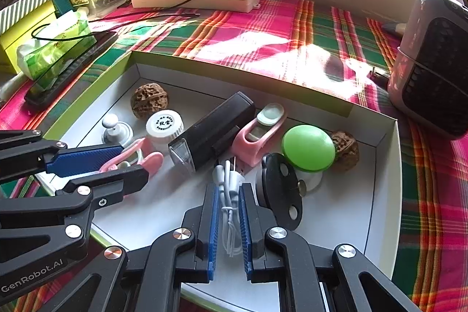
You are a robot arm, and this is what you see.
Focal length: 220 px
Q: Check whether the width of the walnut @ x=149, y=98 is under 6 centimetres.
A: yes
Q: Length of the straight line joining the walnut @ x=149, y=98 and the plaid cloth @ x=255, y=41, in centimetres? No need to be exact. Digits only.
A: 16
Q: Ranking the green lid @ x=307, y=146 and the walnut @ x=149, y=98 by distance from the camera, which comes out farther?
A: walnut
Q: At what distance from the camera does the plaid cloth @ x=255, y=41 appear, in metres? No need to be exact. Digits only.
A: 0.26
